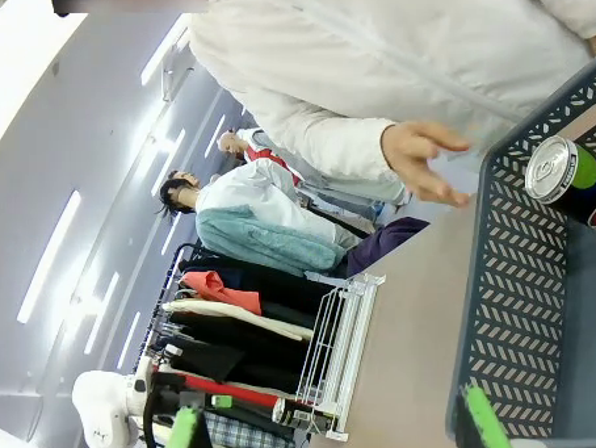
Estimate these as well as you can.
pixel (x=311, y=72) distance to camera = 64 cm
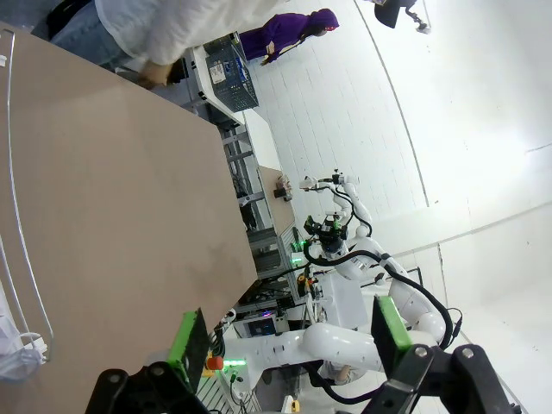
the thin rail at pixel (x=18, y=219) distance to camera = 27 cm
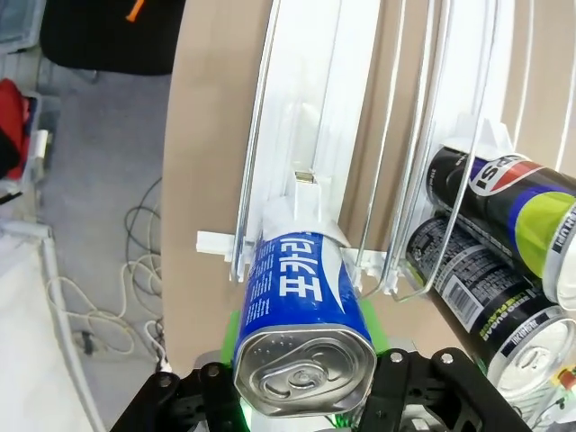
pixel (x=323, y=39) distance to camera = 19 cm
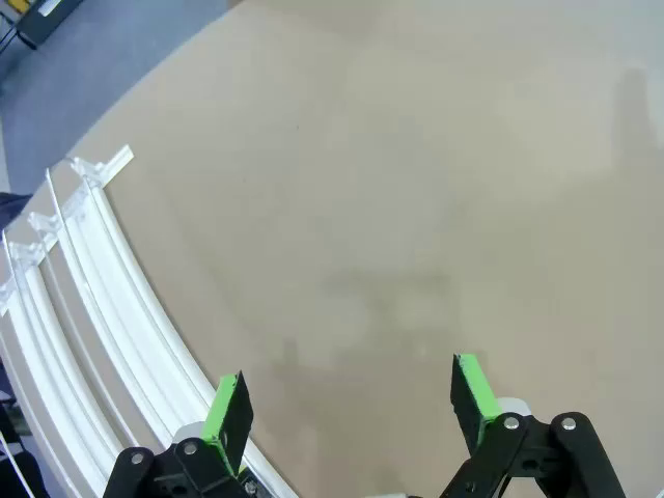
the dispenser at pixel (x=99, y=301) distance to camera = 27 cm
